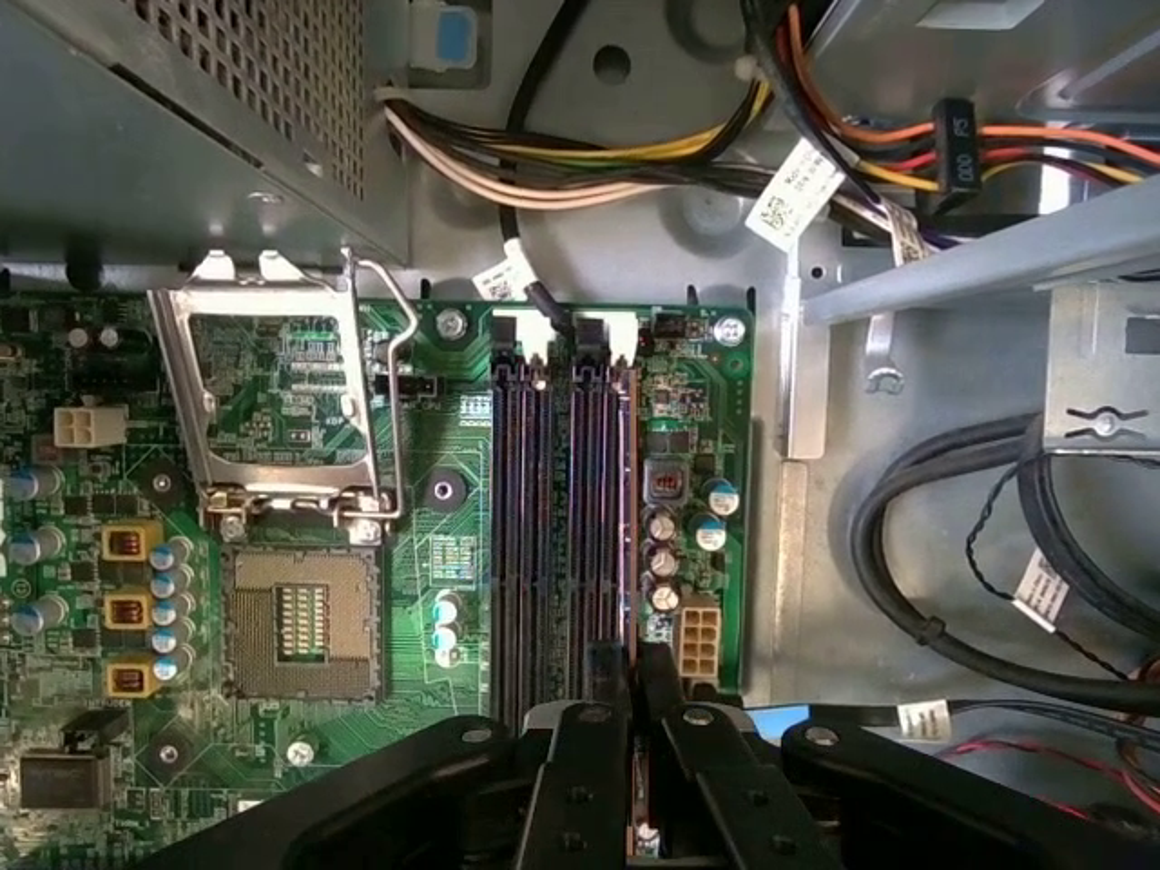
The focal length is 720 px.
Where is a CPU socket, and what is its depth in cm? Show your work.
Pixel: (305, 624)
Edge pixels: (229, 623), (377, 623)
Size in the image = 377 - 229 = 148 px
Physical size ≈ 4.0 cm
Depth = focal length * physical size / size in the image = 720 * 4.0 / 148 = 19.5 cm
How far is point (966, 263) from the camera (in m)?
0.108
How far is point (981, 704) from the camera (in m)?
0.186
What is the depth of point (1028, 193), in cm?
18.6
